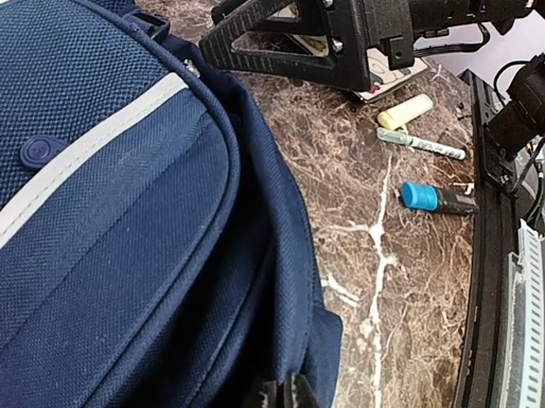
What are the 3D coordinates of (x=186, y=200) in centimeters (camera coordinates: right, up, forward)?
(-3.0, 0.1, 12.3)

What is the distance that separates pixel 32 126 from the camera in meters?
0.112

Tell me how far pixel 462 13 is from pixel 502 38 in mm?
524

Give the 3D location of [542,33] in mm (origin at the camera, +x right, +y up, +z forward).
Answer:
(492, 308, 484)

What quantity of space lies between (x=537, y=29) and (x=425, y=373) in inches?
24.63

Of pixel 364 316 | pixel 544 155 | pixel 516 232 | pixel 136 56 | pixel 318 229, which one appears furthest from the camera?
pixel 544 155

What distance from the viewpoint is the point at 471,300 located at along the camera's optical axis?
291 mm

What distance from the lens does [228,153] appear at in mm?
138

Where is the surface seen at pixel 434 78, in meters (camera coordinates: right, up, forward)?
(0.251, 0.193, 0.503)

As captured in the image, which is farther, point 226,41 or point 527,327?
point 527,327

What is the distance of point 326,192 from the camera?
0.977 ft

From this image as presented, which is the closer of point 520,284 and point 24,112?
point 24,112

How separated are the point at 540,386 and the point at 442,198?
8.78 inches

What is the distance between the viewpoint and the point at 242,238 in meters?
0.129

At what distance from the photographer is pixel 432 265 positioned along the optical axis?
0.296 m

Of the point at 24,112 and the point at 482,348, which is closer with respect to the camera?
the point at 24,112

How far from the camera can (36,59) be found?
120 millimetres

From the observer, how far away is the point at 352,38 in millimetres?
141

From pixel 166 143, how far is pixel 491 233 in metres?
0.361

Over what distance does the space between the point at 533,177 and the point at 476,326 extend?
313 millimetres

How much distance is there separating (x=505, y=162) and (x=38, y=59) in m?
0.508

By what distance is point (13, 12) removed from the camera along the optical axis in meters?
0.120

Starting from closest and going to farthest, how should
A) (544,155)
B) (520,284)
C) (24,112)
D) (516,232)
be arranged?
1. (24,112)
2. (520,284)
3. (516,232)
4. (544,155)
